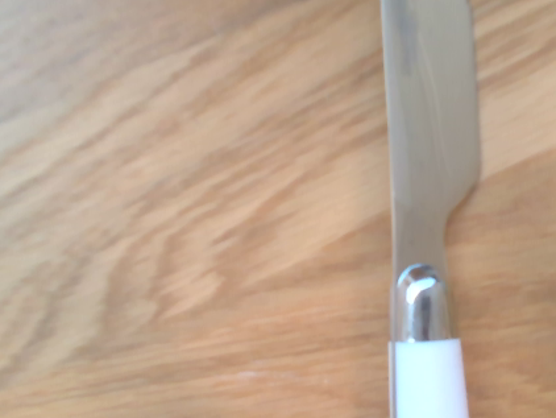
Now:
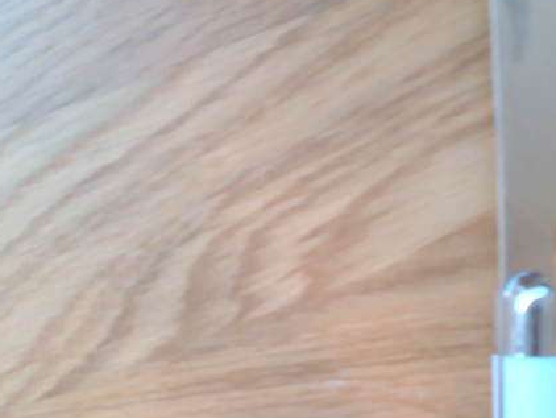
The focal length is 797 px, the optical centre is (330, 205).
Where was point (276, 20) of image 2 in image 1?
[188, 42]
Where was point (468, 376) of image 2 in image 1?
[369, 363]
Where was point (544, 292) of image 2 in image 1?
[431, 282]
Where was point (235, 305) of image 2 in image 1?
[152, 305]
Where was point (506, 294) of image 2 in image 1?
[398, 286]
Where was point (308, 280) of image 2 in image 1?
[221, 279]
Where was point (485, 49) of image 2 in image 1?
[380, 64]
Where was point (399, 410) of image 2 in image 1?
[308, 398]
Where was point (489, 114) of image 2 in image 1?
[384, 122]
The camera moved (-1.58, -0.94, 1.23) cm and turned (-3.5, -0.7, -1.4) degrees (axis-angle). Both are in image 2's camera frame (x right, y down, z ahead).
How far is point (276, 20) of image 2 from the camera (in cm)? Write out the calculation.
Same point in image 1: (188, 42)
Lens distortion: small
Without the rotation = (188, 42) rotated by (3.5, 0.7, 1.4) degrees = (201, -12)
Parallax in x = 201 − 276 = -75 px
Pixels from centre = 201 − 330 = -129 px
Depth = (focal length × move right − pixels from centre × move ahead) ÷ parallax = (797 × (-1.58) − (-129) × 1.23) ÷ (-75) = (-1259.26 − (-158.67)) ÷ (-75) = -1100.59 ÷ (-75) = 14.7 cm
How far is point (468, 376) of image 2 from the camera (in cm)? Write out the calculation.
Same point in image 1: (369, 363)
Lens distortion: small
Without the rotation = (369, 363) rotated by (3.5, 0.7, 1.4) degrees = (375, 314)
Parallax in x = 375 − 468 = -93 px
Pixels from centre = 375 − 330 = 45 px
Depth = (focal length × move right − pixels from centre × move ahead) ÷ parallax = (797 × (-1.58) − 45 × 1.23) ÷ (-93) = (-1259.26 − 55.35) ÷ (-93) = -1314.61 ÷ (-93) = 14.1 cm
